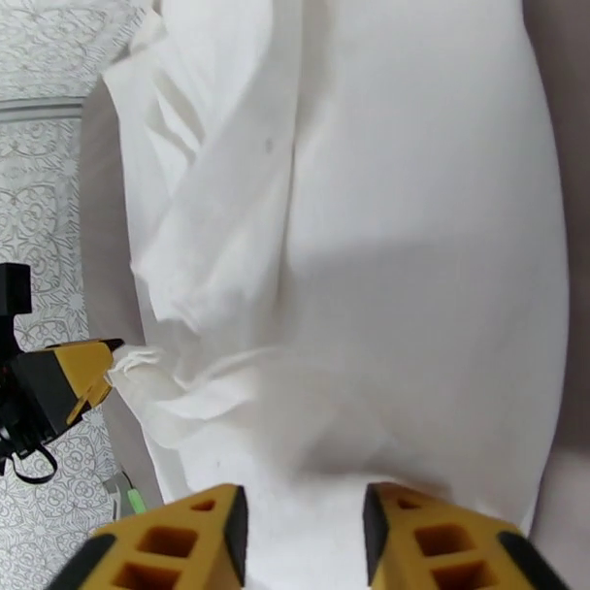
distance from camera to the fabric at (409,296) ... 117 mm
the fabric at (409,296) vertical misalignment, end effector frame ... up by 32 mm
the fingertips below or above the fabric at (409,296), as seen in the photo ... below
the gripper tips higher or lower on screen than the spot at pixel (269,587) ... higher
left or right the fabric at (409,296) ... right
